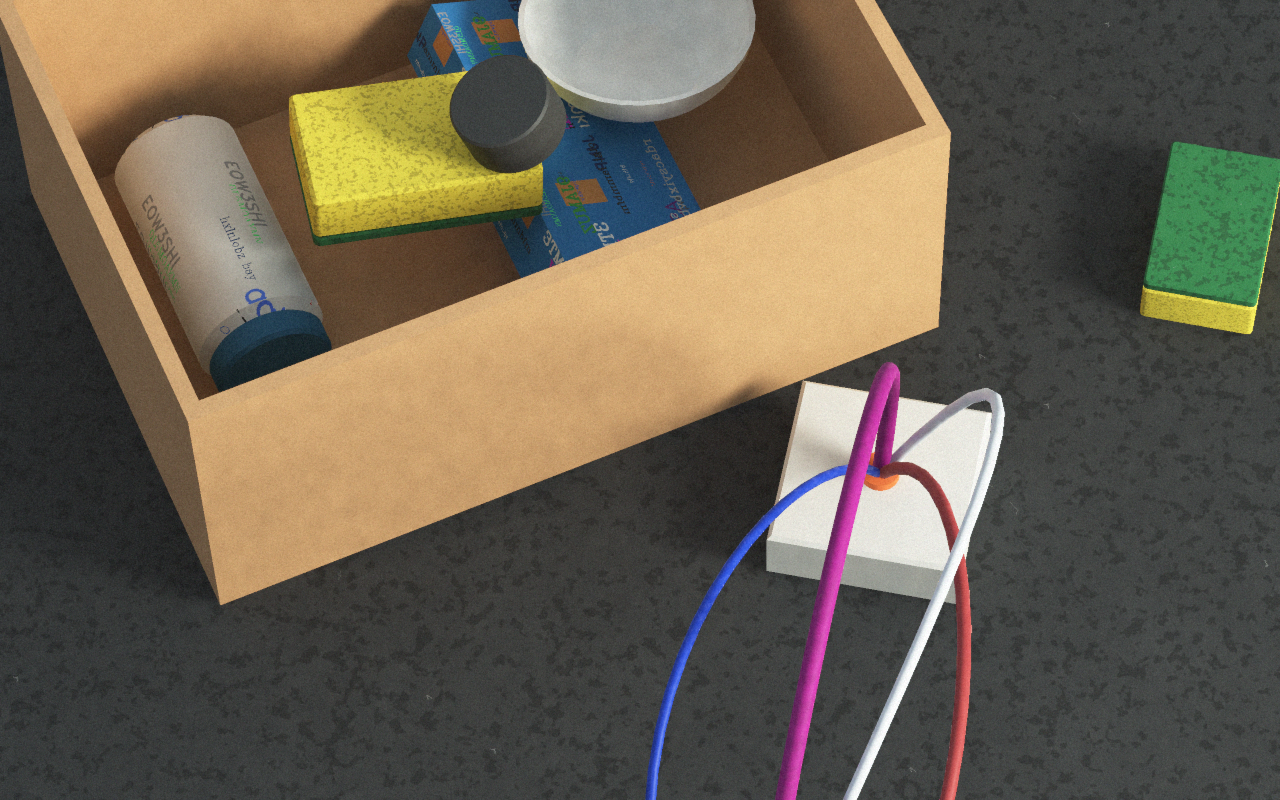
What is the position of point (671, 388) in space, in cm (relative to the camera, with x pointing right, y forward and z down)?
(1.5, 245.8, -0.6)

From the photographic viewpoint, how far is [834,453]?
244.4 centimetres

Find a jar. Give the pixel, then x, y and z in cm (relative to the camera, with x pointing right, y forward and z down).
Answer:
[219, 250], at (-20.3, 247.0, -7.2)

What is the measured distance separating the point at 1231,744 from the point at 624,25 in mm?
479

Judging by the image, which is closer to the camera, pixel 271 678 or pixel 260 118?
pixel 271 678

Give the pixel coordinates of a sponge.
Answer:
(396, 164)

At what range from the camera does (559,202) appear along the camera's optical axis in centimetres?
248.0

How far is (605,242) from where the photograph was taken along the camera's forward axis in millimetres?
2474

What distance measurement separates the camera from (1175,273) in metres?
2.496

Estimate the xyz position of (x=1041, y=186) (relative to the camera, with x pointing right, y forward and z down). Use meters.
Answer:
(0.201, 2.562, -0.107)

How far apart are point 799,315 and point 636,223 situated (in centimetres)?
9.8

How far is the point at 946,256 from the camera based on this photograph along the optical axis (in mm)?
2541

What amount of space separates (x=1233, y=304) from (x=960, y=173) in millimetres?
162

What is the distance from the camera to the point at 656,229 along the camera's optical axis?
92.49 inches

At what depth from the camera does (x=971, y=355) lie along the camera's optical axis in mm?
2511

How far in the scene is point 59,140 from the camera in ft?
7.809

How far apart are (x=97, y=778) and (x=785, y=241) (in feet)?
1.342

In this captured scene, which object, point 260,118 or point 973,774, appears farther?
point 260,118
